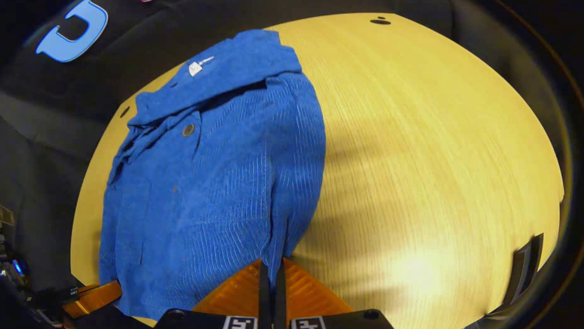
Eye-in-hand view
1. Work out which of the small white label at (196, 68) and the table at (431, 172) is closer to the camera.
The table.
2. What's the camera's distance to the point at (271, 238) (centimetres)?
~14.9 cm.
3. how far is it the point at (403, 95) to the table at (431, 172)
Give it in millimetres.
~115 mm.
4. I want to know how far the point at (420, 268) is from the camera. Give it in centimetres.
~11.4 cm.
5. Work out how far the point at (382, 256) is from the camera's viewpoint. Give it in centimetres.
~13.0 cm.
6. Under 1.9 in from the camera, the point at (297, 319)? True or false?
False.
